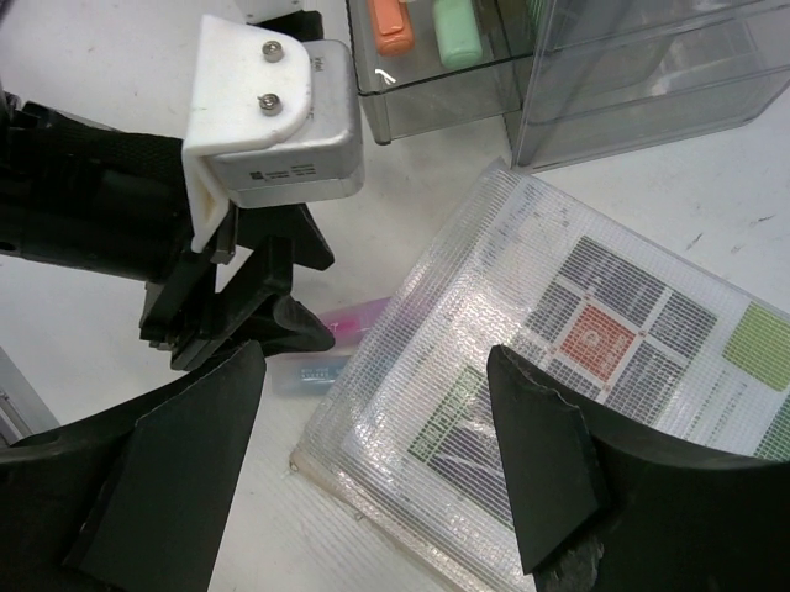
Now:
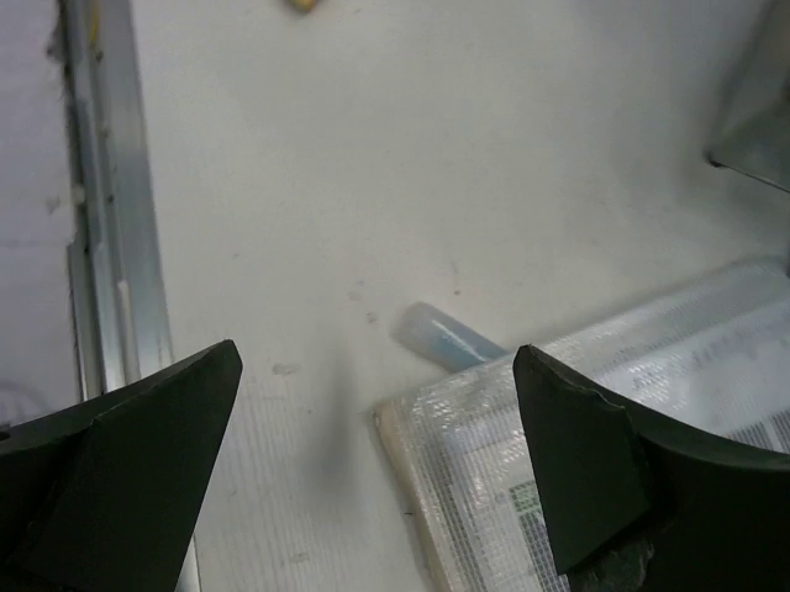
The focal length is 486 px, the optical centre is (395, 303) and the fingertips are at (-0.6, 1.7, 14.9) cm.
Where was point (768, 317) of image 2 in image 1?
[514, 205]
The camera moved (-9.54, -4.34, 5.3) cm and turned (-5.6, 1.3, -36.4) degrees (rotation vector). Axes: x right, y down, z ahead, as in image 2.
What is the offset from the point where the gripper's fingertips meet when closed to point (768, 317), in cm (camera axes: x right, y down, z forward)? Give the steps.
In image 1: (514, 205)
Lens distortion: small
Corrected for the turn = (514, 205) rotated by (5.6, -1.3, 36.4) degrees = (555, 247)
Shift in x = 555 - 768 = -213 px
Pixels from centre = 555 - 395 = 160 px
Depth = (focal length * move right - pixels from centre * move ahead) / shift = (486 * (-9.54) - 160 * 5.3) / (-213) = (-4636.44 - 848) / (-213) = -5484.44 / (-213) = 25.7 cm
Right of the camera: about 20.0 cm
Down from the camera: about 0.8 cm
From the fingertips = (right, down, depth) - fingertips = (20.0, 0.8, 25.7) - (-0.6, 1.7, 14.9) = (20.6, -0.9, 10.8) cm
If I closed now, would that point be between the fingertips? no
